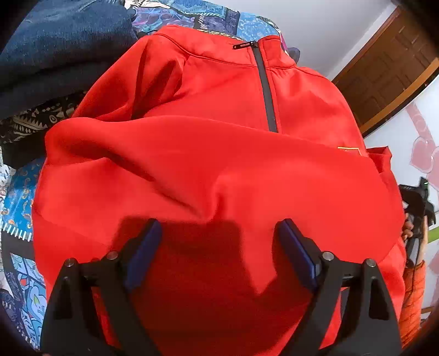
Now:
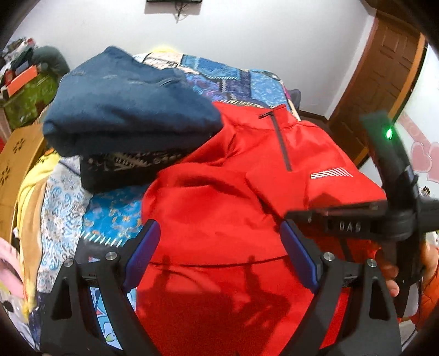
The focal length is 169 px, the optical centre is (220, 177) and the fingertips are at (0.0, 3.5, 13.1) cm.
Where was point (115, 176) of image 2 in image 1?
[22, 146]
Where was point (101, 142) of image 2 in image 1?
out of view
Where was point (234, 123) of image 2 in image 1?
[186, 50]
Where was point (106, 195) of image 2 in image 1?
[22, 171]
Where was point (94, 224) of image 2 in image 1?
[9, 212]
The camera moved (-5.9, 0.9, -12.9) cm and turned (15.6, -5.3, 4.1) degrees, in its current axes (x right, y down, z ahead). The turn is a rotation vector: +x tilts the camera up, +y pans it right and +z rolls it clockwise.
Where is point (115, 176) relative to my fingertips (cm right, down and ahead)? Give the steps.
In image 1: (22, 146)
Lens distortion: too large to triangulate
Depth by eye ≈ 24.1 cm
Right of the camera ≈ -17.4 cm
Down from the camera ≈ -0.2 cm
From the fingertips = (right, down, depth) − fingertips = (-17.4, -0.2, 24.1) − (0.0, 3.5, 13.1) = (-17.4, -3.7, 11.0) cm
If I closed now, would that point be between the fingertips? no
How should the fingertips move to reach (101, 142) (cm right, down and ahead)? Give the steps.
In image 1: out of view, so can't triangulate
Depth by eye ≈ 15.7 cm
Right of the camera ≈ -13.8 cm
Down from the camera ≈ -4.0 cm
From the fingertips = (right, down, depth) − fingertips = (-13.8, -4.0, 15.7) − (0.0, 3.5, 13.1) = (-13.8, -7.5, 2.6) cm
If I closed now, would that point be between the fingertips? no
